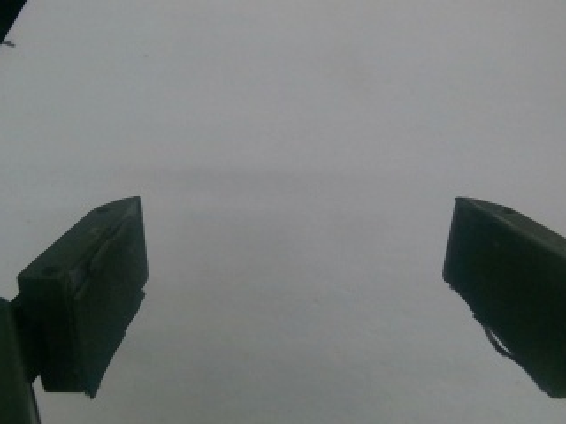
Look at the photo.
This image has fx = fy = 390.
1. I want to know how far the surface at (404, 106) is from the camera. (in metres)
Roughly 0.225 metres.
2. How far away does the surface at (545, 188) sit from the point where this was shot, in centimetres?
Depth: 20.2 centimetres.
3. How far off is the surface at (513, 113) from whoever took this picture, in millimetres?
Roughly 236 millimetres from the viewpoint.
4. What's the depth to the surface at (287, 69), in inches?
The surface at (287, 69) sits about 9.1 inches away.
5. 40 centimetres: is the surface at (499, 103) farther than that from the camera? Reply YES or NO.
NO
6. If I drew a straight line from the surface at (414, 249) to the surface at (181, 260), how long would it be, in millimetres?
Somewhere around 97 millimetres.
